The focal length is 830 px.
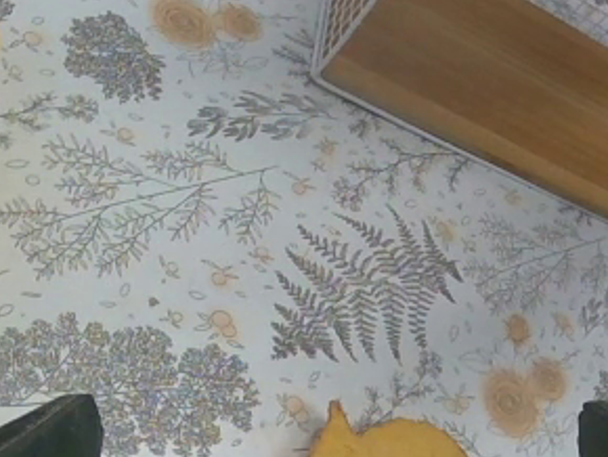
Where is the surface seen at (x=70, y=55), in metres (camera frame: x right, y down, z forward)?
(-0.130, -0.095, 0.476)

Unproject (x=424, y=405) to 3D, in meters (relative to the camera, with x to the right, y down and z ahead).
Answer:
(0.071, 0.104, 0.471)

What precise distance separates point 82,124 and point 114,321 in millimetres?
115

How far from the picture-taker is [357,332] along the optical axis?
47.5cm

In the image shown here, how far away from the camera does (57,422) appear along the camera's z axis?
0.424 ft

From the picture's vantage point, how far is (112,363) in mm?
398

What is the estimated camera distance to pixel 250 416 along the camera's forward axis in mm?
417

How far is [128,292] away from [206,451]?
0.090 meters

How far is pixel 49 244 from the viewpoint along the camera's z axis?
414 mm

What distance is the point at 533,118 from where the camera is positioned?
0.633 m

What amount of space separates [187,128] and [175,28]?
2.88 inches

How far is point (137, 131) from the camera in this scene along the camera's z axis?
0.472 meters

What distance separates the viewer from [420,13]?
625 millimetres

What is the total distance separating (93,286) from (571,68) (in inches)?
18.06

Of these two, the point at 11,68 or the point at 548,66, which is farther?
the point at 548,66

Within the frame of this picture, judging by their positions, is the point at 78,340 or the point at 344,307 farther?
the point at 344,307

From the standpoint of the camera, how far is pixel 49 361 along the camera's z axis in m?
0.385

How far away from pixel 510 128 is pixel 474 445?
251 mm

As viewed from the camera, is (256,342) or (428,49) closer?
(256,342)

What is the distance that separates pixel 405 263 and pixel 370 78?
0.132m

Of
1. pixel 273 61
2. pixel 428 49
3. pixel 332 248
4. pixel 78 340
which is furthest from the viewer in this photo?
pixel 428 49

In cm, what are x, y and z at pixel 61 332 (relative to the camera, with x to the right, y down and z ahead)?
(-11.5, 5.0, 39.5)

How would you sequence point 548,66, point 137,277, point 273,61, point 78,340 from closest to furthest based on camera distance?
point 78,340 → point 137,277 → point 273,61 → point 548,66
